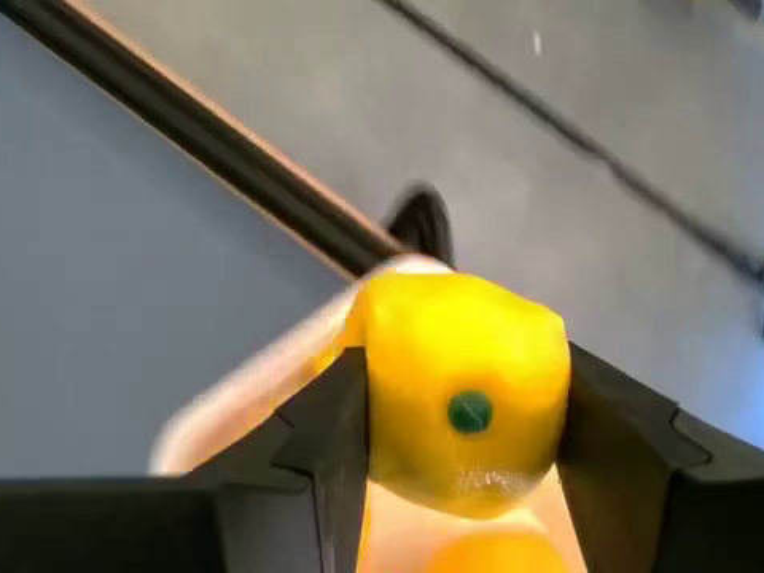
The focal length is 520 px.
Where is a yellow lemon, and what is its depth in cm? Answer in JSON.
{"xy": [463, 395], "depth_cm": 8.5}
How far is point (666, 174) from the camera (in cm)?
175.7
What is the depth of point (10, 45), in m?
0.280
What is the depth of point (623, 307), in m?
1.492
